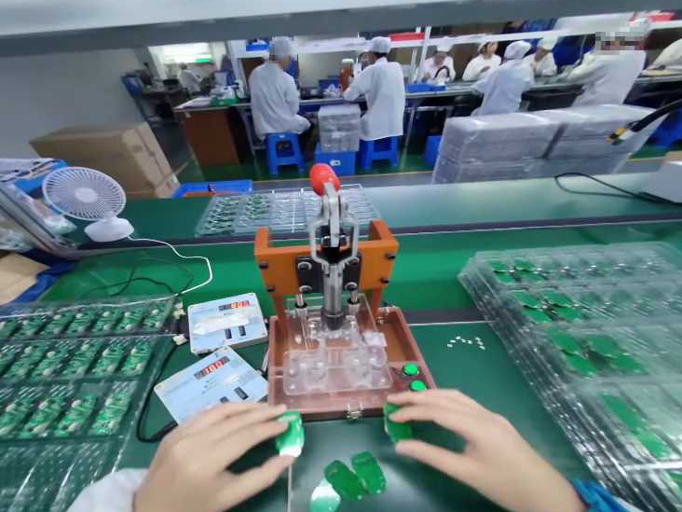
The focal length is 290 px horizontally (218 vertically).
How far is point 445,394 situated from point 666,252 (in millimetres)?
603

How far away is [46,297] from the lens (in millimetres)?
636

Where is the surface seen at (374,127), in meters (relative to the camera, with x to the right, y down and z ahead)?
(0.305, -1.681, 3.214)

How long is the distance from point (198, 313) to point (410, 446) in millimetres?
383

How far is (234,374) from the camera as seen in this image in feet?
1.191

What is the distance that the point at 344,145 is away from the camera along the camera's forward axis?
3.148 m

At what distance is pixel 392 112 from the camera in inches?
120.61

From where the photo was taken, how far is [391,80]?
2.785 metres

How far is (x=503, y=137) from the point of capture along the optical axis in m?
1.908

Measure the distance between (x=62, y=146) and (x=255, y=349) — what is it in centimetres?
205.6

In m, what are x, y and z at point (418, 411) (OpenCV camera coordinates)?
(0.071, 0.190, 0.255)

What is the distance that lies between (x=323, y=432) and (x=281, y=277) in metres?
0.302

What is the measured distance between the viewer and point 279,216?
0.844 m

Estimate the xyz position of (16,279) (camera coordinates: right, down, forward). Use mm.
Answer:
(-791, 72, 629)

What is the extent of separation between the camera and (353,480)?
0.904 feet

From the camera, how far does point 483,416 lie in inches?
9.45
